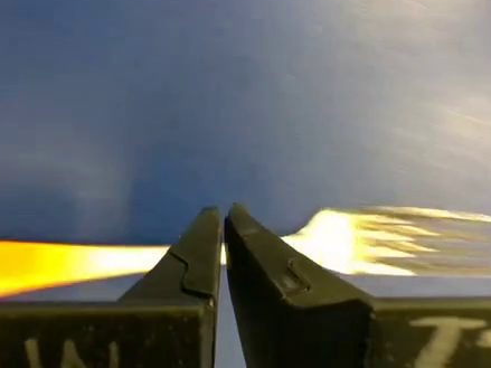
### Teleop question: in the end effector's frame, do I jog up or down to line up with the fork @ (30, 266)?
Go down.

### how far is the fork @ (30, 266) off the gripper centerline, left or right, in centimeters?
Estimate: 7.2 cm left.

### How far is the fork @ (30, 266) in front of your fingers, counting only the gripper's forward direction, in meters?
About 0.017 m, forward only.

